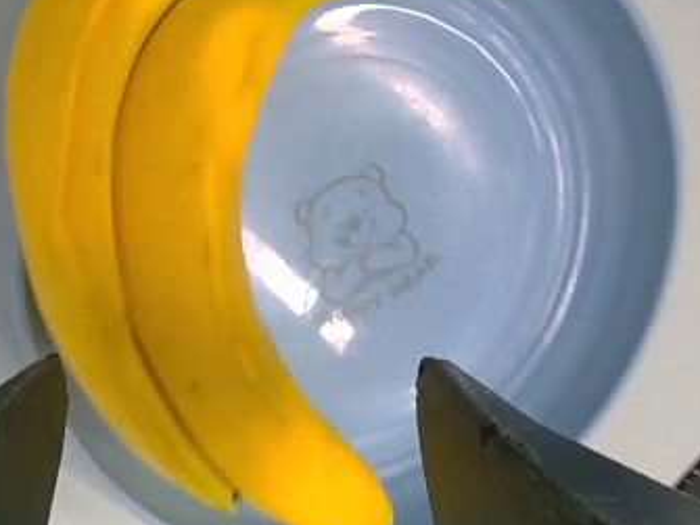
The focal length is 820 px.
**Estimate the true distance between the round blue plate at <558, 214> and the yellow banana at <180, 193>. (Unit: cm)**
15.9 cm

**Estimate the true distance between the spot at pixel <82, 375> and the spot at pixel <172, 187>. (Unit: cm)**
4.8 cm

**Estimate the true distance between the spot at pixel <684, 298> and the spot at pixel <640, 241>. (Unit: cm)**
5.3 cm

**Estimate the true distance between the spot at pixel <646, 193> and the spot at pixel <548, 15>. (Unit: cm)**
6.3 cm

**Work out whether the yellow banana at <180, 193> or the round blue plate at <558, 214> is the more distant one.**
the round blue plate

